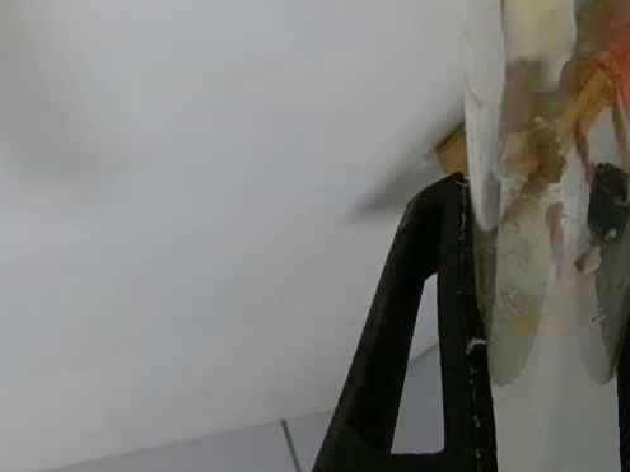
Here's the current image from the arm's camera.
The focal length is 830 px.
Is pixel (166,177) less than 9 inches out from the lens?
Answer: no
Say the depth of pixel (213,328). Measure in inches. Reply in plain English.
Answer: Looks like 19.1 inches.
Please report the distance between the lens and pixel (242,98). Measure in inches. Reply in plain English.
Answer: Roughly 11.4 inches from the viewpoint.
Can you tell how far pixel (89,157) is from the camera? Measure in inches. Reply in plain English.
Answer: Estimated at 11.5 inches.
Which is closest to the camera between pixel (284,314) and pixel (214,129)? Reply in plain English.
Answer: Going with pixel (214,129).
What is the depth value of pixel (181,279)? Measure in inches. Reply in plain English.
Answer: Estimated at 16.1 inches.
